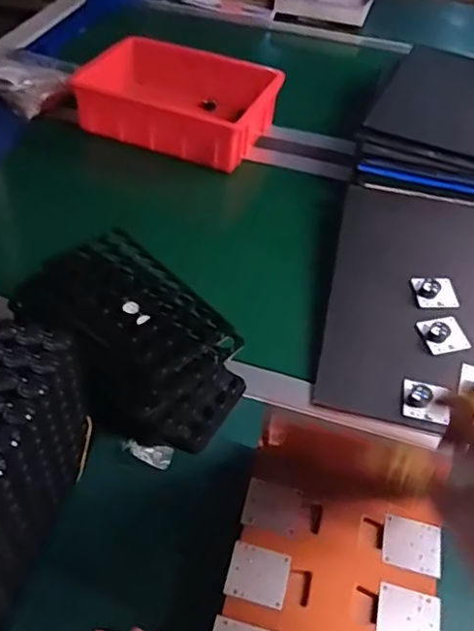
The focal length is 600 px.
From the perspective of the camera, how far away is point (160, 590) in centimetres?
51.5

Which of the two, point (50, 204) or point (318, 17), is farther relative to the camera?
point (318, 17)

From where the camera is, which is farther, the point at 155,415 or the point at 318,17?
the point at 318,17

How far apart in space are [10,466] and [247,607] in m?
0.212

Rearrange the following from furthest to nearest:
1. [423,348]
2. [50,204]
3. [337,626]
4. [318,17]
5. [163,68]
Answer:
[318,17] > [163,68] > [50,204] > [423,348] > [337,626]

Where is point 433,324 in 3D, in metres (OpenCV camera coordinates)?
(0.223, 0.010, 0.692)

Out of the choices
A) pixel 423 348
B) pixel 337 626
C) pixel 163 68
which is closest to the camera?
pixel 337 626

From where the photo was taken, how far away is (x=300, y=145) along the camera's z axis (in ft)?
3.145

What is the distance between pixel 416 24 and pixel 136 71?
102.6cm

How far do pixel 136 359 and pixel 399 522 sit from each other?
0.269 metres

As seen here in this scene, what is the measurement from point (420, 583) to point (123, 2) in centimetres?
127.7

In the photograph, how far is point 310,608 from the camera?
0.468 meters

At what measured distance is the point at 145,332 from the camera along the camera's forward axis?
562 millimetres

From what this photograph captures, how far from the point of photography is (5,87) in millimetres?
996

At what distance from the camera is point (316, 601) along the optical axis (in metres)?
0.472

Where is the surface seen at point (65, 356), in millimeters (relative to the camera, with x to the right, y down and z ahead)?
(-139, 33, 480)

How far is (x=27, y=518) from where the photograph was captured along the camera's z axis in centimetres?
46.1

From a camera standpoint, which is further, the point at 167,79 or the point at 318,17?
the point at 318,17

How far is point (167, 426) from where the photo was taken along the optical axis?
22.71 inches

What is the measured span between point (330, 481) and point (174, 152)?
1.881ft

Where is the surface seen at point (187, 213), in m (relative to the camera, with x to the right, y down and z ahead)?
(-0.084, -0.171, 1.007)

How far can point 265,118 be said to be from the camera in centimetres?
95.1

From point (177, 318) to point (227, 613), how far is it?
264 mm
